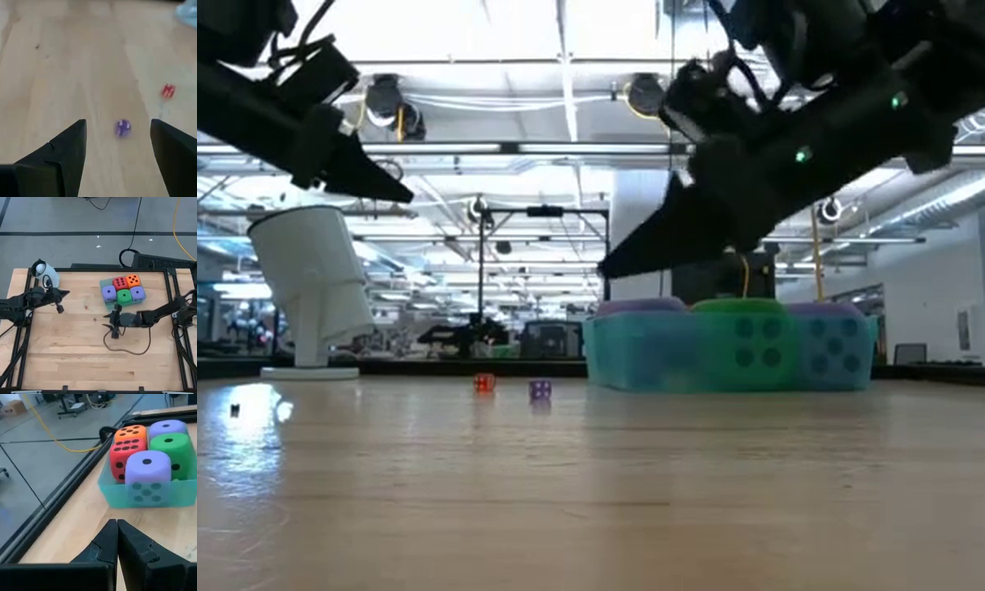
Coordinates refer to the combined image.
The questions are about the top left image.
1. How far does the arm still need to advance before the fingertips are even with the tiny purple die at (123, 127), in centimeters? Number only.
8.5
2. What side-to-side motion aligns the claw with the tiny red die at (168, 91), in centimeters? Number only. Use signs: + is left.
-8.4
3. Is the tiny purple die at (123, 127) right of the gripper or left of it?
right
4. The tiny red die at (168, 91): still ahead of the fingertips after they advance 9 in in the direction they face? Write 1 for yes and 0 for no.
0
